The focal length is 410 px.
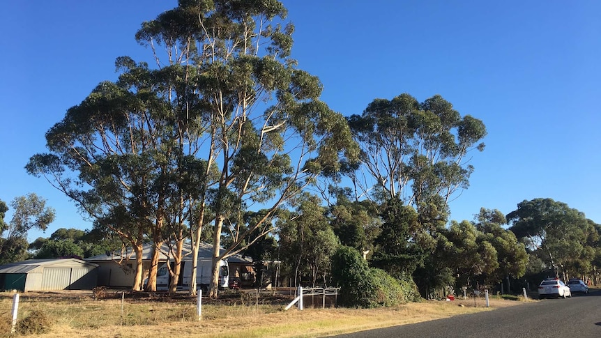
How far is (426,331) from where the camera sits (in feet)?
38.7

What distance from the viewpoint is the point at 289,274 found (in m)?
34.8

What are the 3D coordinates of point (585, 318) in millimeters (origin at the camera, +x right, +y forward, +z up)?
(10164, 14484, -5349)

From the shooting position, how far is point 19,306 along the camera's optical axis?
52.1 ft

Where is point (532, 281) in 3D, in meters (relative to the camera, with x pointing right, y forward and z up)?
(28.54, 49.97, -13.91)

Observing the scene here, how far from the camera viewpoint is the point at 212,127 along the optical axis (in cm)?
2544

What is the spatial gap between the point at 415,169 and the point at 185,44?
2329 cm

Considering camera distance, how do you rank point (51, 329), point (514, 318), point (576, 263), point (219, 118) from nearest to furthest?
1. point (51, 329)
2. point (514, 318)
3. point (219, 118)
4. point (576, 263)

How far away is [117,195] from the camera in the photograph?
24.3 meters

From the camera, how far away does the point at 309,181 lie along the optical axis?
2431 cm

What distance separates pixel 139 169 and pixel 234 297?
895 centimetres

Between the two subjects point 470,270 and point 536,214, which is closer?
point 470,270

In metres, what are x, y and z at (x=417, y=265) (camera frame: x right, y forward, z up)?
(7.59, 26.38, -6.30)

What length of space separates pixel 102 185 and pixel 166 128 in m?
4.93

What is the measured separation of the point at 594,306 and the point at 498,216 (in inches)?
1511

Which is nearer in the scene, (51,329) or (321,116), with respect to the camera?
(51,329)

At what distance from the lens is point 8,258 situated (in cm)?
4988

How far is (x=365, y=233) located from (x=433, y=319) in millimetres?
13522

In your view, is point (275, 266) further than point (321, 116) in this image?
Yes

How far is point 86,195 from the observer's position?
26.0m

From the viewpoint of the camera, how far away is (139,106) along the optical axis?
76.2ft

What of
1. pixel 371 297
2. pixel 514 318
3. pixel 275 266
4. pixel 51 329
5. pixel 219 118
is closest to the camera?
pixel 51 329

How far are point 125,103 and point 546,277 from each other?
53.8 metres
